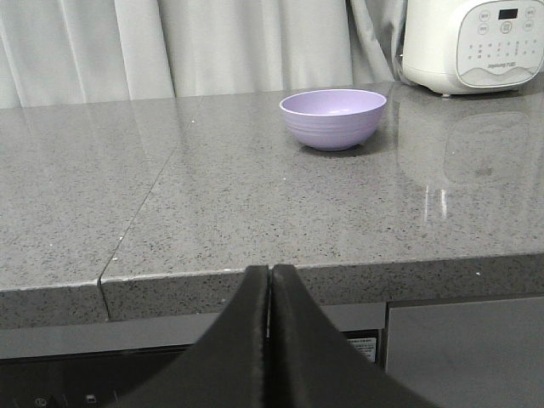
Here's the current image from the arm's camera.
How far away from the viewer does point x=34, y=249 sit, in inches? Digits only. 14.8
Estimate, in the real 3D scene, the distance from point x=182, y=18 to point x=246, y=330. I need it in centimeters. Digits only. 88.7
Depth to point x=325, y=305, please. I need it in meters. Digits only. 0.357
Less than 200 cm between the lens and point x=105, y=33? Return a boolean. true
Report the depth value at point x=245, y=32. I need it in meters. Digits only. 0.875
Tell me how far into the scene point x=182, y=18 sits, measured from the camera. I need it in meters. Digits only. 0.867
